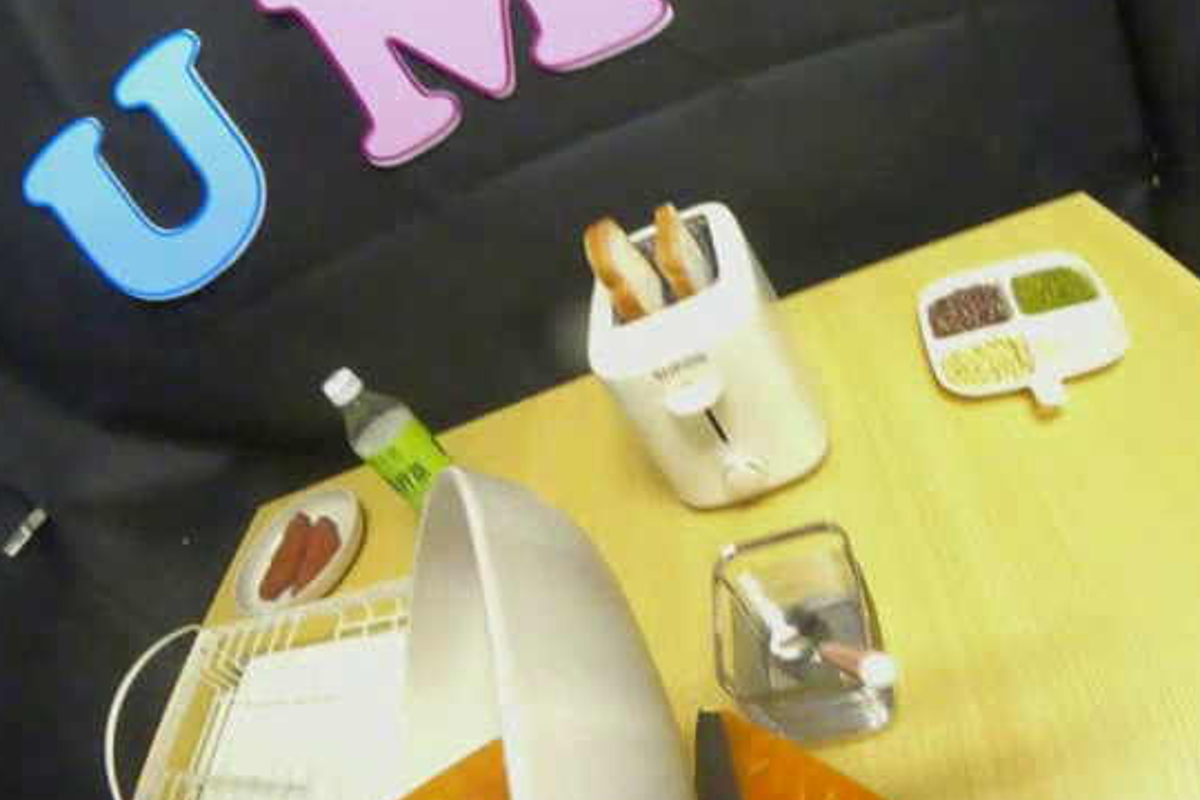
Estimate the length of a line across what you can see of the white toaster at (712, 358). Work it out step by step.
True size ≈ 11.8 cm
Opposite edges: (617, 406), (780, 325)
Size in the image = sqrt((780 - 617)^2 + (406 - 325)^2) = 182 px
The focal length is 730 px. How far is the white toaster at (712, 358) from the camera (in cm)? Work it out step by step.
Depth = focal length * true size / size in the image = 730 * 11.8 / 182 = 47.3 cm
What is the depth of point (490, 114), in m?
0.655
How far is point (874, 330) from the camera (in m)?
0.594
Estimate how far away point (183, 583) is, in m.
1.017
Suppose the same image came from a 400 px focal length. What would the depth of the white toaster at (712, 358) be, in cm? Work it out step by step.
Depth = focal length * true size / size in the image = 400 * 11.8 / 182 = 25.9 cm
